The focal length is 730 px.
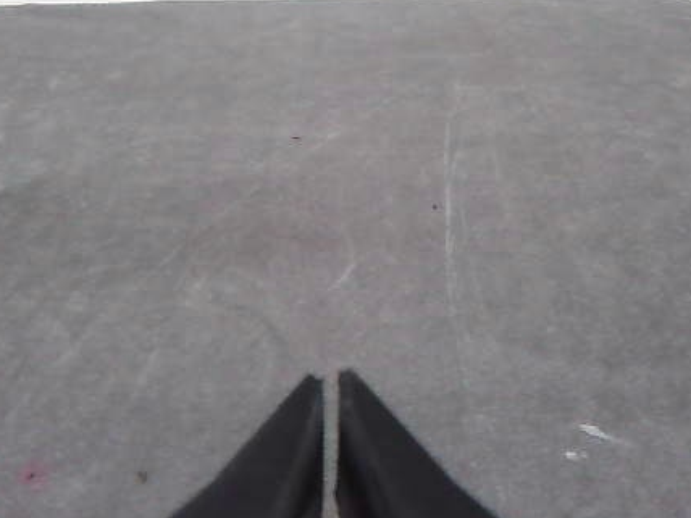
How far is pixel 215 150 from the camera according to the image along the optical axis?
44.0 cm

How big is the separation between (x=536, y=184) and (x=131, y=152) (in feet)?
0.784

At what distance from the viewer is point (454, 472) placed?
0.830 feet

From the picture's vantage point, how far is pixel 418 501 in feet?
0.278

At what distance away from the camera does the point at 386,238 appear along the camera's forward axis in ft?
1.202

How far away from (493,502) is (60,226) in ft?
0.822

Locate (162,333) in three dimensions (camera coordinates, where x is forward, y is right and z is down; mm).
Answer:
(307, -77, 31)

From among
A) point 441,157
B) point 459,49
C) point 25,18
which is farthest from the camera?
point 25,18

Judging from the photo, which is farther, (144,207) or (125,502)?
(144,207)

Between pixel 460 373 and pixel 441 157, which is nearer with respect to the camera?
pixel 460 373

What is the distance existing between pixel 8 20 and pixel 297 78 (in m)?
0.296

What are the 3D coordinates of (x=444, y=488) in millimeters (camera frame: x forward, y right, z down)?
(88, 12, 27)

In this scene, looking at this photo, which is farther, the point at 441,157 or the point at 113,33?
the point at 113,33

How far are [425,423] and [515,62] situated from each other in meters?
0.375

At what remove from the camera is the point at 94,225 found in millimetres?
372

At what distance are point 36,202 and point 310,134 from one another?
16.8 centimetres

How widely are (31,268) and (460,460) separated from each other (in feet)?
0.708

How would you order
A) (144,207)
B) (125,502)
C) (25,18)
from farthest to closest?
(25,18)
(144,207)
(125,502)

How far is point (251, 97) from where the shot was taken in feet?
1.663

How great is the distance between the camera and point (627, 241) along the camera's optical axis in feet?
1.199

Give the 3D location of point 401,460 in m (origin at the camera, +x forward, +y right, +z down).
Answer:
(0.095, 0.007, 0.026)

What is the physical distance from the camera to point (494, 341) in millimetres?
306

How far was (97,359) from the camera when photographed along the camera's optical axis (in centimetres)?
29.4
